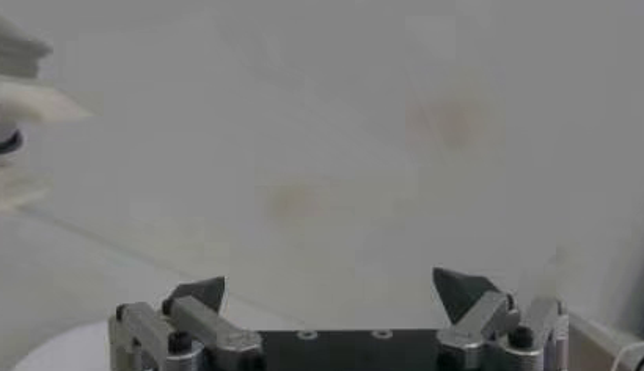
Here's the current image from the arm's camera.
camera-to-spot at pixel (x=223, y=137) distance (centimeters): 65.2
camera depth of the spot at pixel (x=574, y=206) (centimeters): 70.1
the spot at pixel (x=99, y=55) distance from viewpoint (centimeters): 64.5
